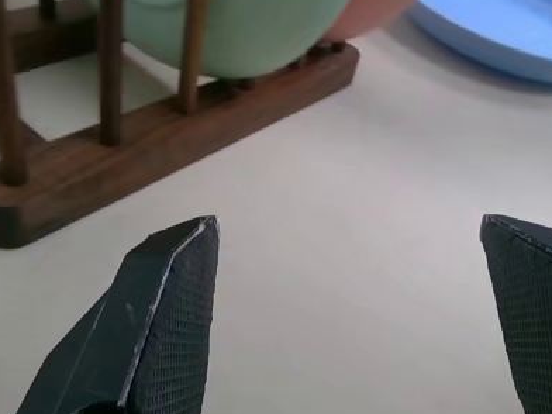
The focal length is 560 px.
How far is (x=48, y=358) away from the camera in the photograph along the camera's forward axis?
68mm

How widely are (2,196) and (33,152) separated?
0.076ft

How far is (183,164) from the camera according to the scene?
236mm

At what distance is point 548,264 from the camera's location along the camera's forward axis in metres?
0.077

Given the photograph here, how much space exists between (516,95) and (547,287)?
1.062 ft

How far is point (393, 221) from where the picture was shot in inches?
9.53

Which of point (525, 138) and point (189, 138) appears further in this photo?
point (525, 138)

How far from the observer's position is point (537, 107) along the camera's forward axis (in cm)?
35.6

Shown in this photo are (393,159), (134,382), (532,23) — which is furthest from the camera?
(532,23)

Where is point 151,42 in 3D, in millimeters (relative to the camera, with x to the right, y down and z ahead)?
(-53, -70, 236)

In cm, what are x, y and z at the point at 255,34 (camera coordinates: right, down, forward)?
(-0.8, -6.5, 20.8)

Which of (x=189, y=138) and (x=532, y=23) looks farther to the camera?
(x=532, y=23)

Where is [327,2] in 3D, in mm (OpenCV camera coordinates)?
(18, -73, 194)

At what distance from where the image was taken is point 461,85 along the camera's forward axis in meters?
0.357

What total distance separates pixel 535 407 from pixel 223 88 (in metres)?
0.198

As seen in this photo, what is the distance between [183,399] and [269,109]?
0.202 metres

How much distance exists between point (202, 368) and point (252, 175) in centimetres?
16.3

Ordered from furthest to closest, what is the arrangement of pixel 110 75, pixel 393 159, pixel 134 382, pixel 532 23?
pixel 532 23
pixel 393 159
pixel 110 75
pixel 134 382

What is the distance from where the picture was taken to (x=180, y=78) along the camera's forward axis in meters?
0.218

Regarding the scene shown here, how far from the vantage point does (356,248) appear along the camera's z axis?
225 millimetres

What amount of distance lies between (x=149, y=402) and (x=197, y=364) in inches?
0.84

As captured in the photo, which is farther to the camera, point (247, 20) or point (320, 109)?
point (320, 109)

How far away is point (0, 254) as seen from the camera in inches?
7.42
